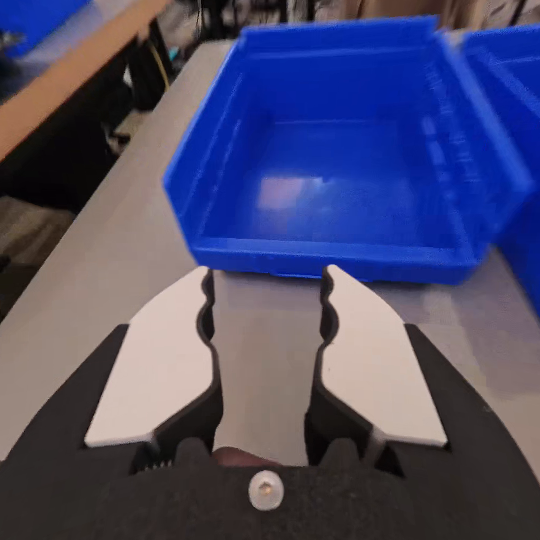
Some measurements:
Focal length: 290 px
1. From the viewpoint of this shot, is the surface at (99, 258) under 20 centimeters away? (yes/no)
No
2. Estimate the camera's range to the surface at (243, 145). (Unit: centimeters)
Somewhere near 34.3 centimeters.
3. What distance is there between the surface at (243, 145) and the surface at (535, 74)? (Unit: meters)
Around 0.311 meters, point to point.
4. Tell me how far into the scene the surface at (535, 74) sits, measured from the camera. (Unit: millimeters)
312 millimeters, roughly.
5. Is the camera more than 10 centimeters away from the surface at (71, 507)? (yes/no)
No
